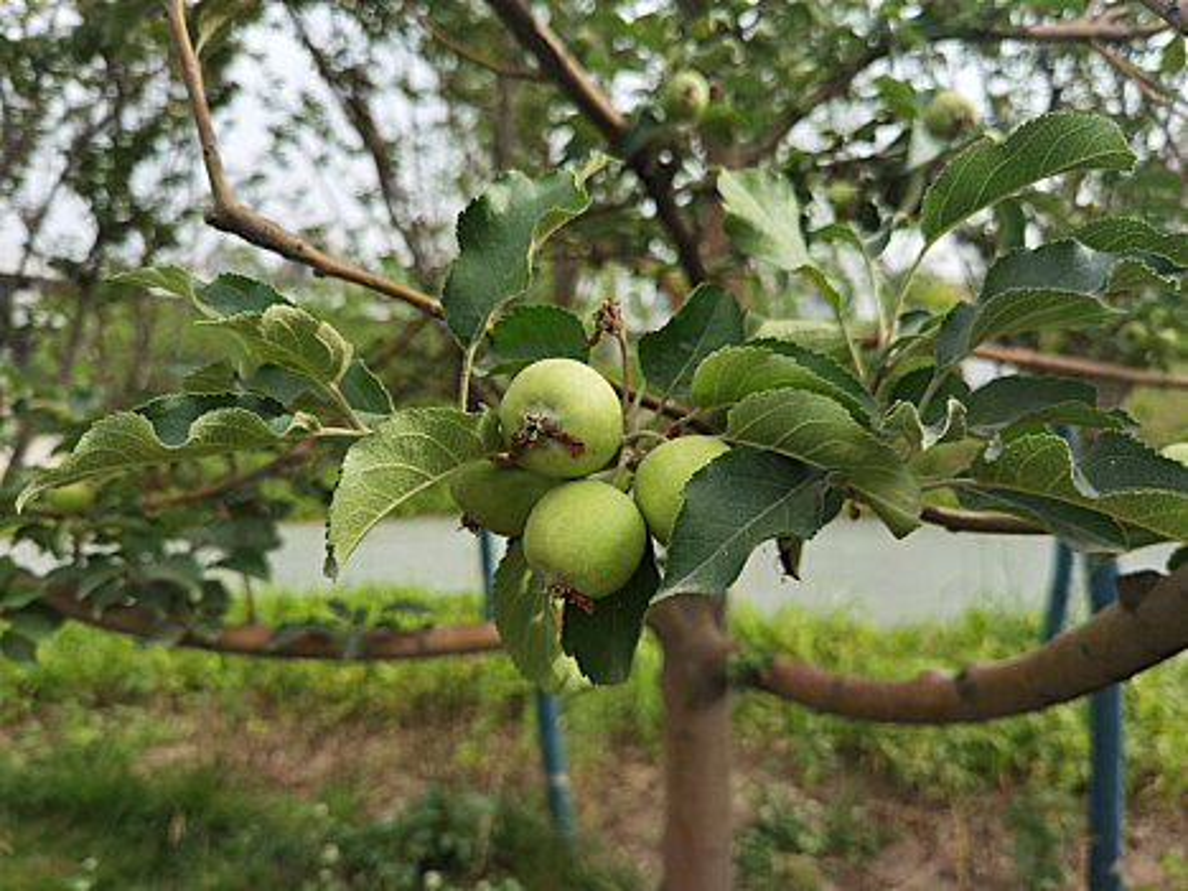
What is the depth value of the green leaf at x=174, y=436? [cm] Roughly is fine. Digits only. 40
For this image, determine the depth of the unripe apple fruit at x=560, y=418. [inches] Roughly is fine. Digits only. 15
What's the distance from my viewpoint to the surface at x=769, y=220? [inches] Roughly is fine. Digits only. 20
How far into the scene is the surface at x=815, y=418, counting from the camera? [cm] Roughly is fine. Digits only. 37
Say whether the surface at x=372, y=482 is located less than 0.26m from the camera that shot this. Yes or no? no
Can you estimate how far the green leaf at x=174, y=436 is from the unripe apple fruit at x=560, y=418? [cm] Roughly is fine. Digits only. 13
